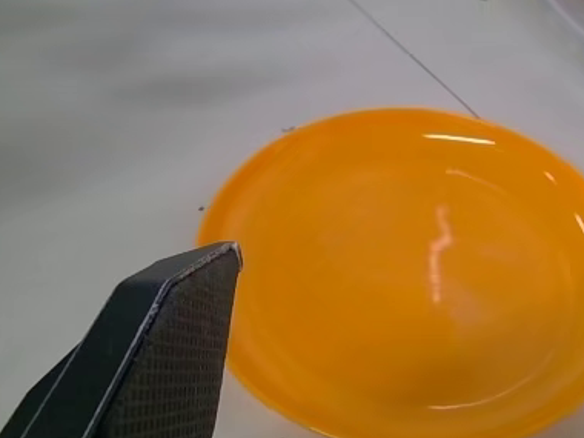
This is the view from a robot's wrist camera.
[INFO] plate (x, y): [426, 274]
